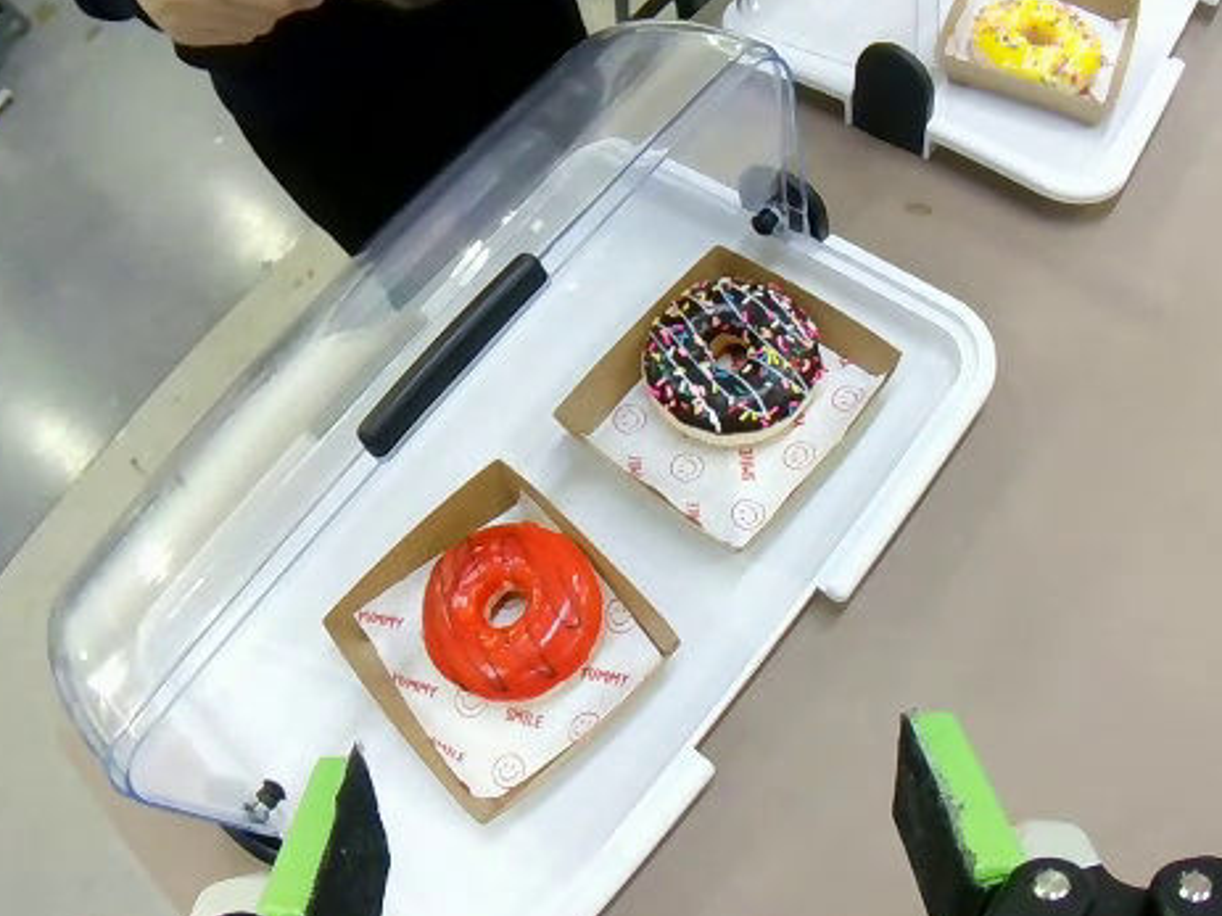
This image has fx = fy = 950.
If tape were laid horizontally from the left edge of the picture, which would it reach only using more tape, the yellow donut near x=1028, y=38 or the red-glazed donut near x=513, y=560?
Answer: the yellow donut
Does a tool sliding straight from the red-glazed donut near x=513, y=560 to the yellow donut near x=1028, y=38 move toward the image's right edge?
Answer: yes
If the photo were flipped upside down, which of the yellow donut near x=1028, y=38 or the red-glazed donut near x=513, y=560 would end up nearer the top edge?
Answer: the red-glazed donut
Ranking the objects by how close they appear to the image's bottom edge, closest first, does the red-glazed donut near x=513, y=560 rank above the yellow donut near x=1028, y=38?
Answer: yes
